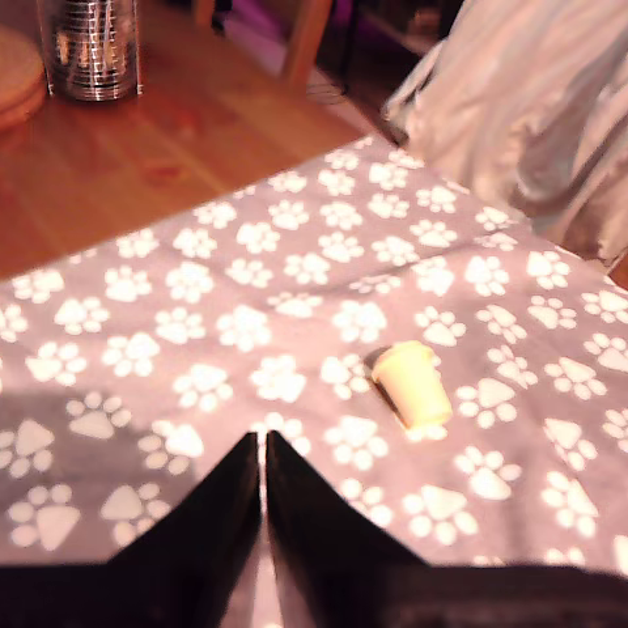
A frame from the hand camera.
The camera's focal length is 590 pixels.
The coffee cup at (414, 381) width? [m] 0.034 m
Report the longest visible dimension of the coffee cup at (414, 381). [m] 0.049 m
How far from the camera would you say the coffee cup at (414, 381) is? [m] 0.322 m
